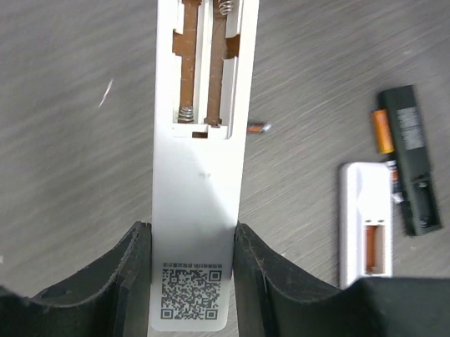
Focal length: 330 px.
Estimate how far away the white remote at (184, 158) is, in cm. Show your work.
Real size ~ 3.4 cm
Edges: (152, 157), (243, 160)
Apparent size = sqrt((243 - 152)**2 + (160 - 157)**2) = 91 px
Depth = focal length * real size / apparent size = 330 * 3.4 / 91 = 12.3 cm
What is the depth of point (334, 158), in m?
0.318
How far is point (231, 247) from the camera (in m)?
0.135
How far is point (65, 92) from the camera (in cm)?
26.9
